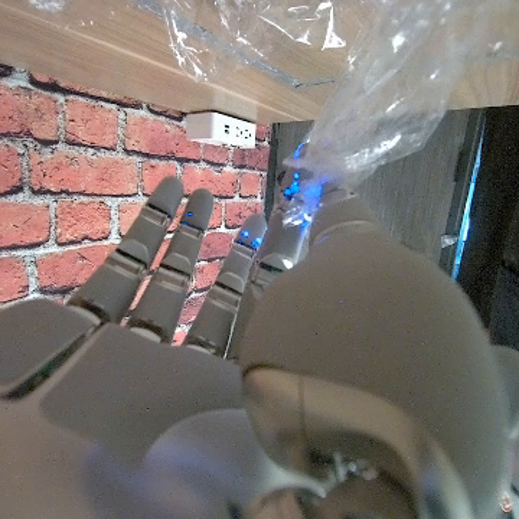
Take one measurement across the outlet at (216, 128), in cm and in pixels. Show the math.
Real span ≈ 14.6 cm
Opposite edges: (186, 125), (255, 133)
Apparent span = √((255 − 186)² + (133 − 125)²) = 69 px
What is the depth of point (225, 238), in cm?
81.0
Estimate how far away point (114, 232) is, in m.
0.561
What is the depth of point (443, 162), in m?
1.457
